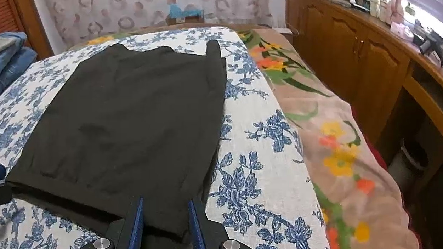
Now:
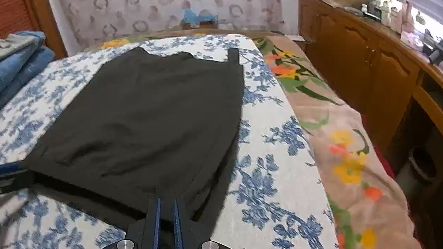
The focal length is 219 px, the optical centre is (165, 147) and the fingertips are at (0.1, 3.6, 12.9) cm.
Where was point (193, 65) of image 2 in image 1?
[173, 59]
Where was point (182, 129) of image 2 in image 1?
[162, 127]
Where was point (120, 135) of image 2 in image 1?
[99, 137]
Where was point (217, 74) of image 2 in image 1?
[198, 68]
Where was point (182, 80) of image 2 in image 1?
[161, 76]
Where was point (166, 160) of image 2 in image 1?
[147, 162]
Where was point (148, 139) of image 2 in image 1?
[127, 139]
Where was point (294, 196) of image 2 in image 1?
[279, 197]
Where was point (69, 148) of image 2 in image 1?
[47, 152]
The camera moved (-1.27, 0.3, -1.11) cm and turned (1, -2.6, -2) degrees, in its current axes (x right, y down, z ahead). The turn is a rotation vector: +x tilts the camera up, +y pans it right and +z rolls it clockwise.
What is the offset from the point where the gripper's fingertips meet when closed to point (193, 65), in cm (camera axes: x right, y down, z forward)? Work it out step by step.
Same point in image 1: (173, 59)
Lens distortion: small
Corrected for the turn = (173, 59) rotated by (-1, 2.6, 2) degrees = (186, 64)
Disparity in x = 186 - 193 = -7 px, too small to triangulate
Depth: about 29.8 cm
Right of the camera: about 4.1 cm
Down from the camera: about -11.8 cm
From the fingertips = (right, down, depth) - fingertips = (4.1, -11.8, 29.8) - (0.1, 3.6, 12.9) = (4.0, -15.4, 16.9) cm
Would closing now pinch that exact spot? no
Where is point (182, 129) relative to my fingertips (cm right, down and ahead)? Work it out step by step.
Same point in image 1: (162, 127)
Lens distortion: small
Corrected for the turn = (162, 127) rotated by (-1, 2.6, 2) degrees = (173, 131)
Disparity in x = 173 - 182 = -9 px, too small to triangulate
Depth: about 19.8 cm
Right of the camera = (x - centre x) * depth / focal length = (182 - 165) * 19.8 / 219 = 1.5 cm
Down from the camera = (y - centre y) * depth / focal length = (129 - 147) * 19.8 / 219 = -1.6 cm
From the fingertips = (right, down, depth) - fingertips = (1.5, -1.6, 19.8) - (0.1, 3.6, 12.9) = (1.4, -5.2, 6.9) cm
Would closing now pinch that exact spot? no
